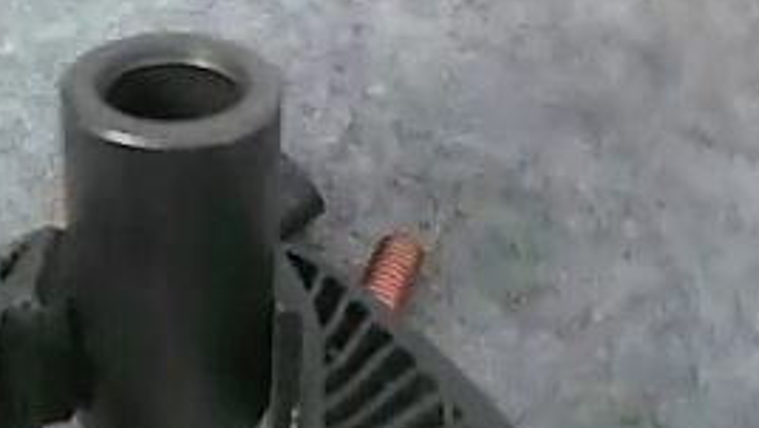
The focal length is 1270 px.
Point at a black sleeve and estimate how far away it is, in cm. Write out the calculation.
Pixel: (171, 191)
Edges: (61, 240), (276, 255)
Size in the image = sqrt((276 - 61)**2 + (255 - 240)**2) = 216 px
Real size ~ 2.0 cm
Distance = focal length * real size / size in the image = 1270 * 2.0 / 216 = 11.8 cm
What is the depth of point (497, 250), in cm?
25.4
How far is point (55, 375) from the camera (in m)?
0.121
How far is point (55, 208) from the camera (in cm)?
26.8
